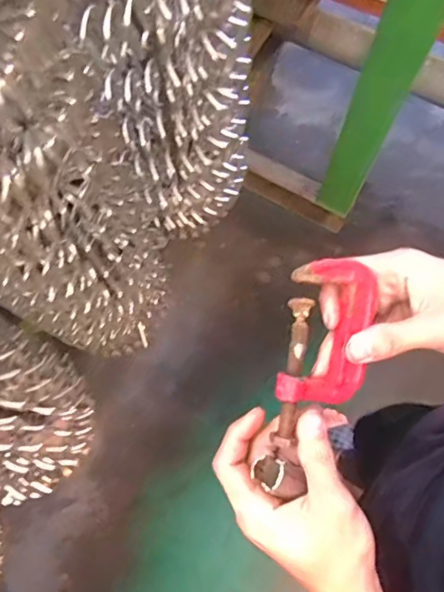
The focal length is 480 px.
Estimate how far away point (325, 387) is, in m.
0.293
